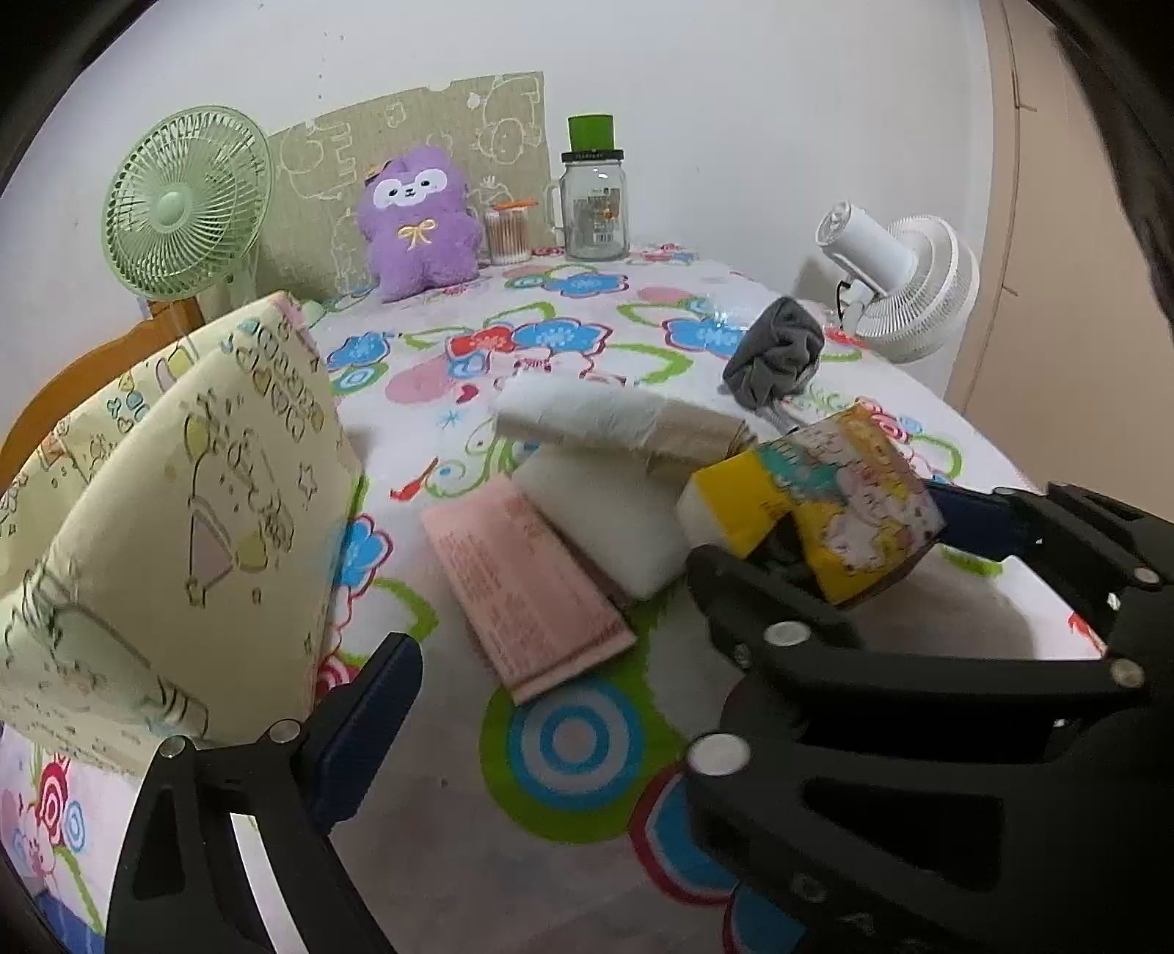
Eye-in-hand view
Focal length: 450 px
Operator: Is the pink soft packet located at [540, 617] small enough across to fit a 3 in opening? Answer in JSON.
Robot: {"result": true}
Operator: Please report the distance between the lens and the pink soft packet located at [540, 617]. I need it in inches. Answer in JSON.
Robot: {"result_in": 5.2}
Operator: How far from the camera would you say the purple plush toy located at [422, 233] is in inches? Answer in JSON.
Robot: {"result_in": 15.9}
